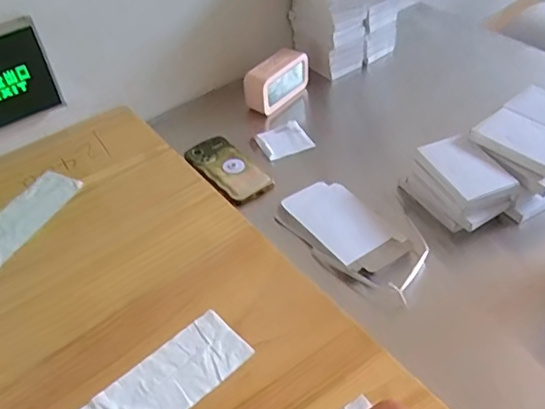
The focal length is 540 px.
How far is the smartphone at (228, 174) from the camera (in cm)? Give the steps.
Opposite edges: (199, 143), (257, 196)
Actual size across the view ≈ 13.0 cm
Apparent size = √((257 − 199)² + (196 − 143)²) = 79 px
Distance from the camera = focal length × actual size / apparent size = 540 × 13.0 / 79 = 88.9 cm
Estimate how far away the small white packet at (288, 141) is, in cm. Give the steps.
Opposite edges: (261, 150), (305, 132)
Actual size across the view ≈ 8.4 cm
Apparent size = √((305 − 261)² + (150 − 132)²) = 48 px
Distance from the camera = focal length × actual size / apparent size = 540 × 8.4 / 48 = 94.5 cm
